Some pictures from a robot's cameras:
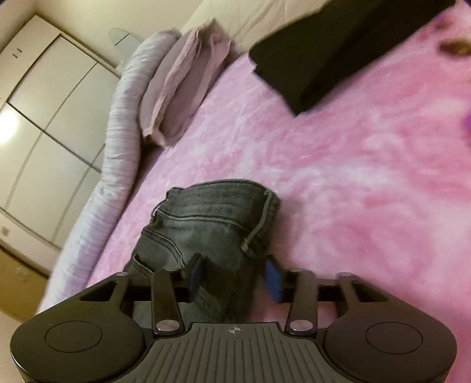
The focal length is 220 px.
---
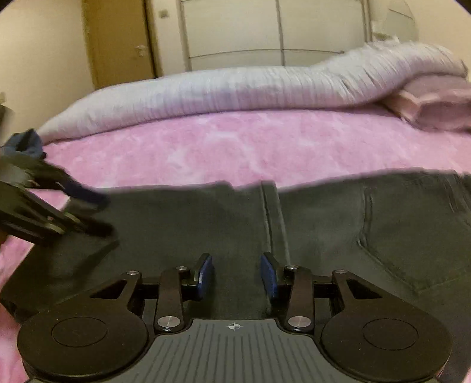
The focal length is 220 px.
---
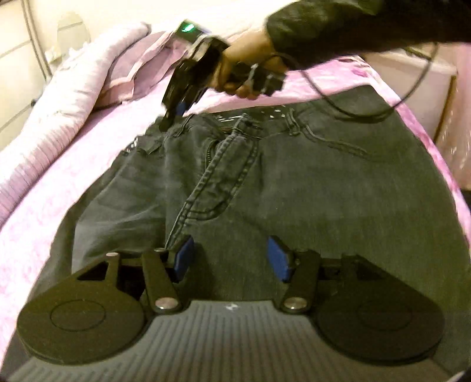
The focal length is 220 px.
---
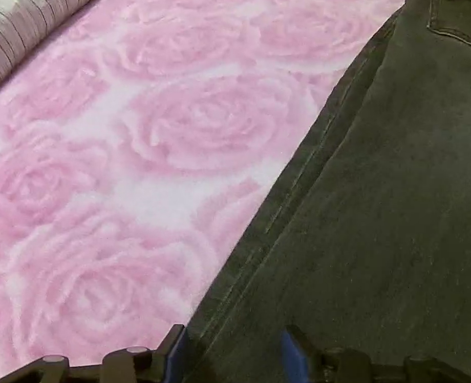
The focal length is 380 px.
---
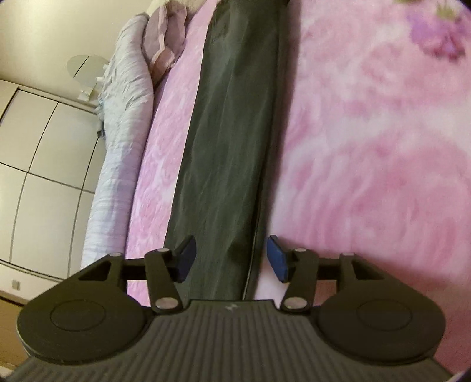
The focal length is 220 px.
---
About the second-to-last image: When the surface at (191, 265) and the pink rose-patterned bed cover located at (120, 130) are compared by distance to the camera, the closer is the surface at (191, 265).
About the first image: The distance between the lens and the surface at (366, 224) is 0.14 meters.
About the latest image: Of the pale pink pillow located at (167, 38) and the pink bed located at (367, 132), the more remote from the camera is the pale pink pillow.
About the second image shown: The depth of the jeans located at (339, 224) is 0.16 meters.
